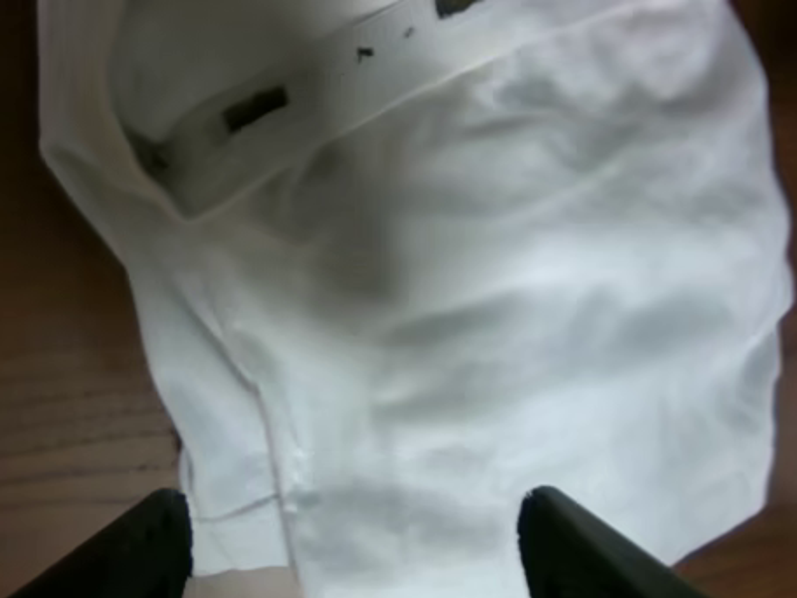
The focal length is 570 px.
Query: In 3D, how far are the fingertips from the white cloth near <350, 331>? (Unit: metres)
Result: 0.074 meters, roughly.
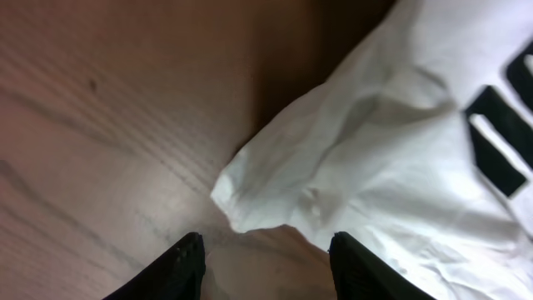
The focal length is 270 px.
Query: In 3D, how far are the fingertips from the white fabric near <356, 167>? (Unit: metres)
Result: 0.105 meters, roughly.
